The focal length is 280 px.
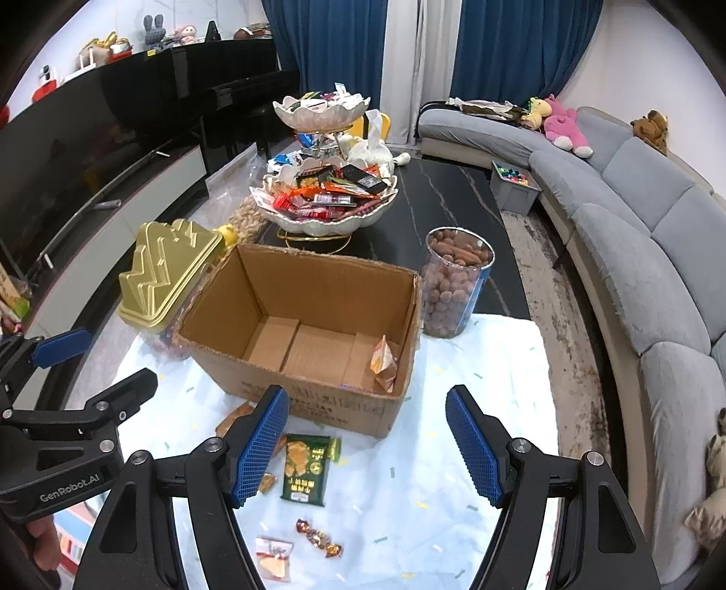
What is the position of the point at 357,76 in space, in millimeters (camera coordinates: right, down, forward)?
(-81, -1985, 1727)

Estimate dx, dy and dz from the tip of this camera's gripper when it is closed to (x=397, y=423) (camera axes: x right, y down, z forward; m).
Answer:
(0.038, 0.108, 0.214)

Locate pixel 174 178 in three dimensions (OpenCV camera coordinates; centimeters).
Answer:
(-105.7, -73.2, 113.0)

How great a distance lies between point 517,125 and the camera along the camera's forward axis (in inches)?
59.56

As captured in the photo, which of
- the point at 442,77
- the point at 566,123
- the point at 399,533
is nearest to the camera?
the point at 399,533

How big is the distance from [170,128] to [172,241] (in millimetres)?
1665

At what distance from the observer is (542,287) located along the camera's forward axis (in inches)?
42.84

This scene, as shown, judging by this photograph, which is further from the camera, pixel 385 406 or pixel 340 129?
pixel 340 129

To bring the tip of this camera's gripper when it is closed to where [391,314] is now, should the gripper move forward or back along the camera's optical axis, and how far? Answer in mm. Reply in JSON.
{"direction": "forward", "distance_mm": 230}

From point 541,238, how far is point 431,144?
0.91m

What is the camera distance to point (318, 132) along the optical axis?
46.3 cm

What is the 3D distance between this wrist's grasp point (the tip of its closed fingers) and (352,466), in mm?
235

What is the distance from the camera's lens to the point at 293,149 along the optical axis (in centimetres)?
202.2

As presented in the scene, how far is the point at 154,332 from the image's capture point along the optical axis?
31.3cm

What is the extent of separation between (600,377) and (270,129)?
7.984 feet

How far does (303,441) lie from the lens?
30.4 centimetres

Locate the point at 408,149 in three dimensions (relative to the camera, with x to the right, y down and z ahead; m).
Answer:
(0.349, -1.379, 2.069)

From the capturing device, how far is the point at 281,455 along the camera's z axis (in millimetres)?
309

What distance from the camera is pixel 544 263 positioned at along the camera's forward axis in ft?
3.92

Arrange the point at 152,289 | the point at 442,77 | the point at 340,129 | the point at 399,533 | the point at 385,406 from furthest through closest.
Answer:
the point at 442,77 > the point at 340,129 > the point at 152,289 > the point at 399,533 > the point at 385,406

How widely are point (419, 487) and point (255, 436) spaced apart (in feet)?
0.95

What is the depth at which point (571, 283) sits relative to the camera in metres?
1.11

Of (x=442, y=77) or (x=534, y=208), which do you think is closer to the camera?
(x=534, y=208)

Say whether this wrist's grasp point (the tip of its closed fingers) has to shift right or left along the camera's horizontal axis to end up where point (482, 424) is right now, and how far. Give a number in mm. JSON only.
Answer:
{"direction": "right", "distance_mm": 39}

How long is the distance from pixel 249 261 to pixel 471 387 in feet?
1.16

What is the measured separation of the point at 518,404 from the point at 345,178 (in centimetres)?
53.4

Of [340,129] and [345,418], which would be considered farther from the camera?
[340,129]
